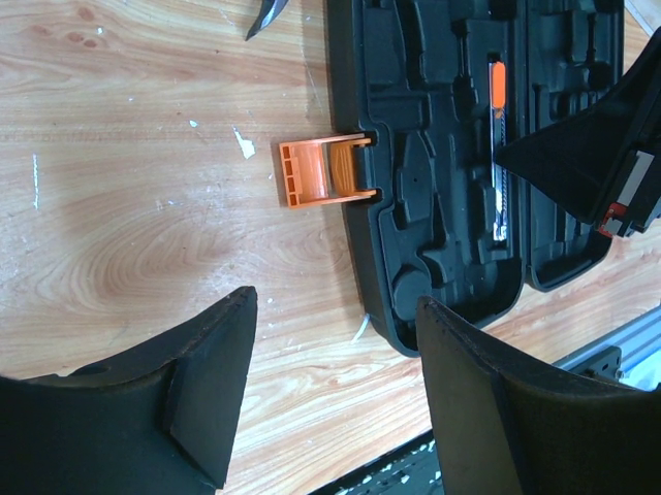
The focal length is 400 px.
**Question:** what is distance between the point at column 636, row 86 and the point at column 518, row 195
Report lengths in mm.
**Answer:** Approximately 115mm

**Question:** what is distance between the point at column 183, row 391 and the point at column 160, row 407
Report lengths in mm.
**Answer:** Approximately 11mm

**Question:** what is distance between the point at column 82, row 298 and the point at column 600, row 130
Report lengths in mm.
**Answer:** Approximately 270mm

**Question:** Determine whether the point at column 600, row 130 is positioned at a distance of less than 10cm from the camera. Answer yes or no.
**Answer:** No

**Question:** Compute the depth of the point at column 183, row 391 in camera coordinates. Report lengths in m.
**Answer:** Approximately 0.082m

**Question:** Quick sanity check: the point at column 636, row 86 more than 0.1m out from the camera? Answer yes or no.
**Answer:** Yes

